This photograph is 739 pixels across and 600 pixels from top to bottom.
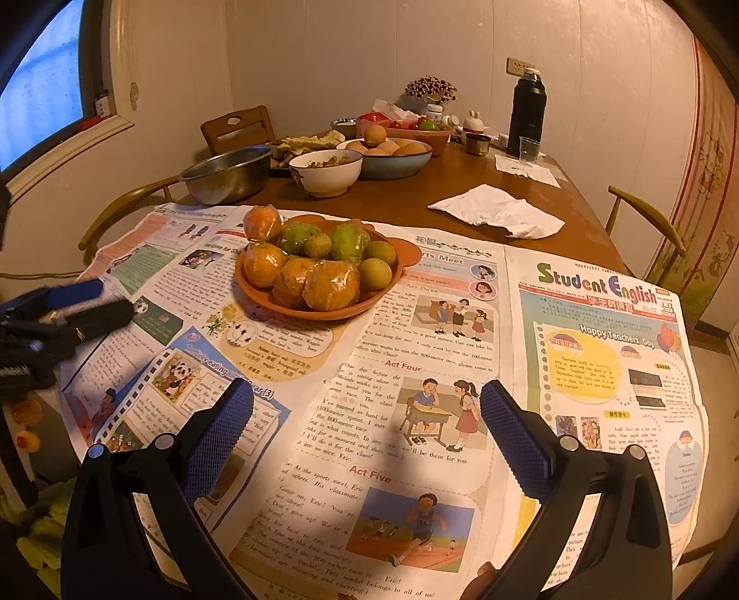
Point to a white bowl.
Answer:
(325,171)

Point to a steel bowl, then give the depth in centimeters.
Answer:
(228,173), 36.8 centimeters

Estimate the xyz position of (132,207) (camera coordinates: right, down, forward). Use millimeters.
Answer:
(-895, -374, 761)

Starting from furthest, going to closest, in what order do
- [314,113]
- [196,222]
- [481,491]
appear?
[314,113]
[196,222]
[481,491]

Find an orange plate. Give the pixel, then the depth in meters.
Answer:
(369,303), 0.200 meters

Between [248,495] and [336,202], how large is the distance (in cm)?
37.5

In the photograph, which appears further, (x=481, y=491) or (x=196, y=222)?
(x=196, y=222)

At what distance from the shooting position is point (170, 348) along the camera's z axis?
203 millimetres

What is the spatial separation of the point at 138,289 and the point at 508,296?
41.4 cm

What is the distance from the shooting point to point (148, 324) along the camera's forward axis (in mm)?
225

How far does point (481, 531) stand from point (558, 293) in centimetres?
23.2

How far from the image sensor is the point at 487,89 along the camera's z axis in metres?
0.80

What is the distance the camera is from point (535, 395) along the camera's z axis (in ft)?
0.55

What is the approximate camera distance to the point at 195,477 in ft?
0.20

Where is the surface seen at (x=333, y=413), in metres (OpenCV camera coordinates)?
(-0.020, 0.068, 0.167)

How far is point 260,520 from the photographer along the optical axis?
11.3 cm

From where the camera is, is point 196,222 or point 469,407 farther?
point 196,222

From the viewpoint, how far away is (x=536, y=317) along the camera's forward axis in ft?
0.72

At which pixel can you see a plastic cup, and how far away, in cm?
[528, 150], 58.8 cm

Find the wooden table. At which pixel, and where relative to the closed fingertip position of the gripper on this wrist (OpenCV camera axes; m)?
(415,192), offset (0.078, -0.213, 0.290)

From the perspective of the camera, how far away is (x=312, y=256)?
235mm

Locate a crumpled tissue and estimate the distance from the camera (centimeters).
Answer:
(501,212), 35.5 centimeters

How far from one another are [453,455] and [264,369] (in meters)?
0.14
